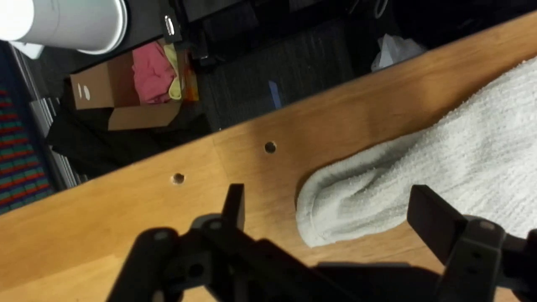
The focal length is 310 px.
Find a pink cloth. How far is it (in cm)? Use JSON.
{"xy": [153, 69], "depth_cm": 103.8}
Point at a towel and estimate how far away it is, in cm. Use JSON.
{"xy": [468, 156], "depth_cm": 21.4}
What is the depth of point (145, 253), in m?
0.10
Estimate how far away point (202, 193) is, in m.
0.26
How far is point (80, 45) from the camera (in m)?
0.33
